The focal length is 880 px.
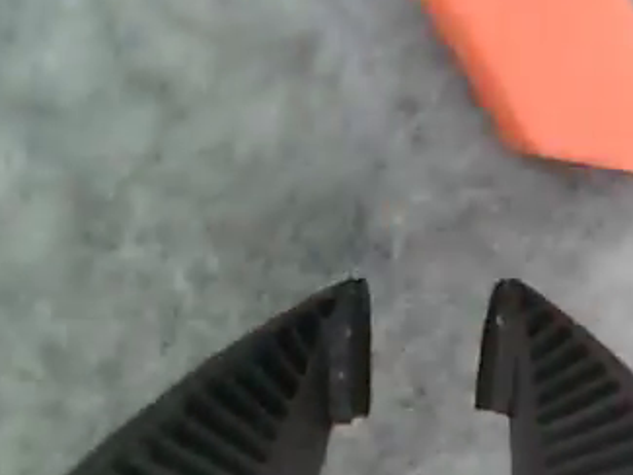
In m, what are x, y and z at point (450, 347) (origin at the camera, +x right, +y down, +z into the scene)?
(0.022, 0.018, 0.147)

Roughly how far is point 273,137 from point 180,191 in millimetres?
16

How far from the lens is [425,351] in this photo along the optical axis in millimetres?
146

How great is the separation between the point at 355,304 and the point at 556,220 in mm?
47

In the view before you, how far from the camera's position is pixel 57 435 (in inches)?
5.18

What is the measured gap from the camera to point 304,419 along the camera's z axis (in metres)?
0.110

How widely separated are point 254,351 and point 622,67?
80 mm

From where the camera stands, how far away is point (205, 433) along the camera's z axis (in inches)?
3.90

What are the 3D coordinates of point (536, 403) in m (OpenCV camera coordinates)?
(0.026, 0.019, 0.104)

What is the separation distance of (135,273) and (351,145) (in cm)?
3.7

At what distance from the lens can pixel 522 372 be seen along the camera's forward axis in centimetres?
11.0

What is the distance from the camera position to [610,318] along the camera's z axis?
15.5 centimetres

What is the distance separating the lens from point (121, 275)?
0.426 ft

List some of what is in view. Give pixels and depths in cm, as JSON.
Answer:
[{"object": "orange parallelogram", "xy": [532, 16], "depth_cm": 13.7}]

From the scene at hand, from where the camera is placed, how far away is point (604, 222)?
0.151 metres
